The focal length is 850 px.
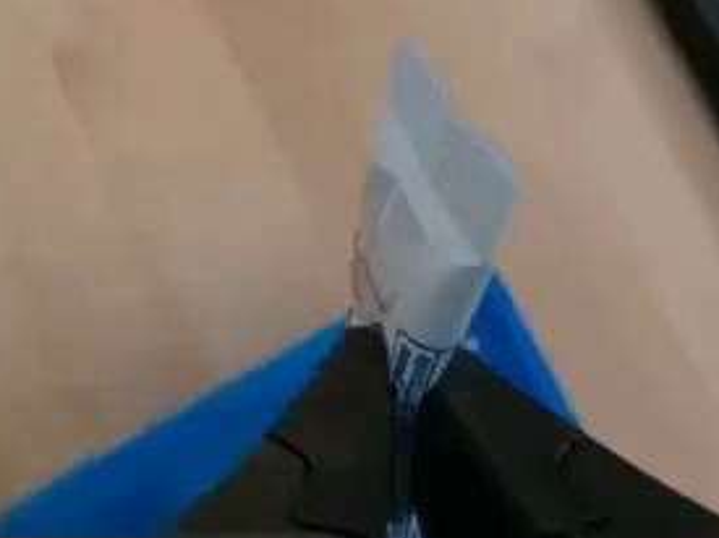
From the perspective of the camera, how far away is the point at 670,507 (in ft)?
0.219

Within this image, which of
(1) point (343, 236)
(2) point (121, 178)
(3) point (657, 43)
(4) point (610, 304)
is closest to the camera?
(2) point (121, 178)

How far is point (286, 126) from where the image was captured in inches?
8.98

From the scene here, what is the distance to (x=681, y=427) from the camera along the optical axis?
0.266 meters

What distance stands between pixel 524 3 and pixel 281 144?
10.3cm

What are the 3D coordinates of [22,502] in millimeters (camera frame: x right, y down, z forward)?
(-67, 46, 168)

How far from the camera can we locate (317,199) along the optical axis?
0.228 m

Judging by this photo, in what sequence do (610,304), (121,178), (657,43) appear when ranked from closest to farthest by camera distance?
1. (121,178)
2. (610,304)
3. (657,43)

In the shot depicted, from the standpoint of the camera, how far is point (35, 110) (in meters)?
0.199

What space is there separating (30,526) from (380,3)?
6.66 inches

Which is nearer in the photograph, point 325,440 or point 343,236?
point 325,440

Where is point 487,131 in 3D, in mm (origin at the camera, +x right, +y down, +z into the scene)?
(38, -41, 258)

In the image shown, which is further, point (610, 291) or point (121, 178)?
point (610, 291)

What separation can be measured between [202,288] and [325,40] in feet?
0.266

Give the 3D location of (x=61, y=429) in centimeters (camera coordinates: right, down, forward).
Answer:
(-6.6, 3.5, 18.7)

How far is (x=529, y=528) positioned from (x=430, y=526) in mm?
29

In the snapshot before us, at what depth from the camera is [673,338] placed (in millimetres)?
273

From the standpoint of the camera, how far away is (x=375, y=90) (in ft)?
0.799

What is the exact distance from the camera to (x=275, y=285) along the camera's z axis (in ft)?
0.712

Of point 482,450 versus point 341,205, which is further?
point 341,205

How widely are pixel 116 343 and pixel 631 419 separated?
0.497ft

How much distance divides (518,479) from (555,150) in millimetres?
211

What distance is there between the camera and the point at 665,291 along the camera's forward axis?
0.905 ft
